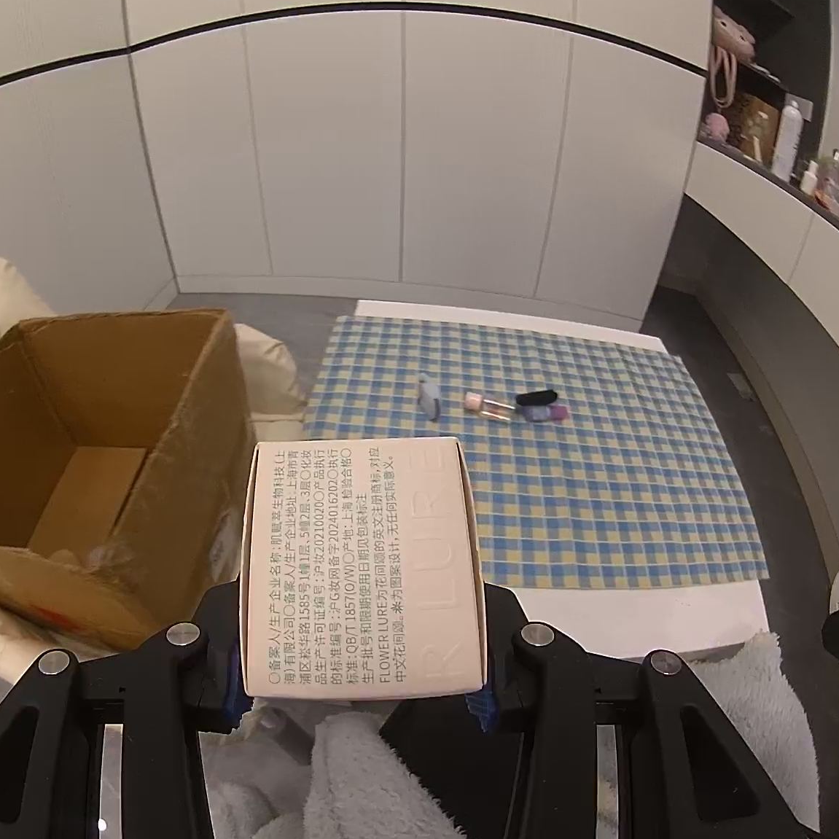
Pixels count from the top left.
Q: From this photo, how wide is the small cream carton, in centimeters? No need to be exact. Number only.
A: 4
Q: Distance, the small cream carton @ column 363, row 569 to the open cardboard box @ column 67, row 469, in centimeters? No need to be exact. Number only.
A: 62
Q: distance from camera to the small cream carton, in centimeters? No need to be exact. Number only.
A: 8
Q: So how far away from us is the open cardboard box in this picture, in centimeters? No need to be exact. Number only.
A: 54
